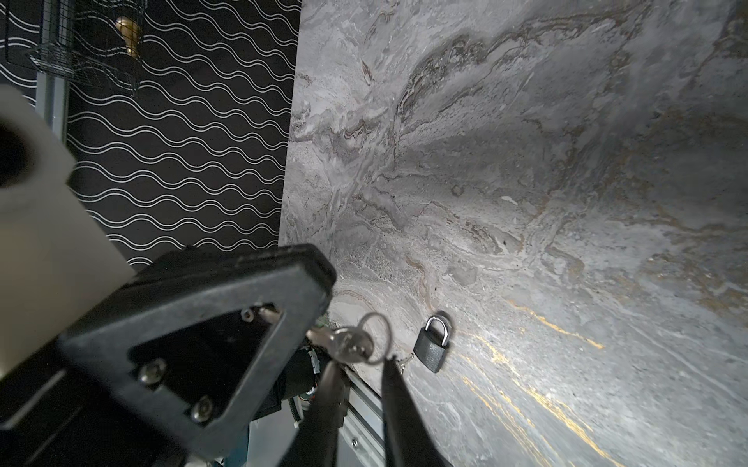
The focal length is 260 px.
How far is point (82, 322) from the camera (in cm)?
8.2
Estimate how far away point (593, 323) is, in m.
0.18
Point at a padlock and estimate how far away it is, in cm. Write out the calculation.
Location: (432, 344)
Edges: (418, 337), (447, 348)
Size in the image = √((447 − 418)² + (348 − 337)²) = 31 px
Actual size ≈ 3.0 cm
Depth = focal length × actual size / size in the image = 260 × 3.0 / 31 = 25.2 cm
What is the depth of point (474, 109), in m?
0.25
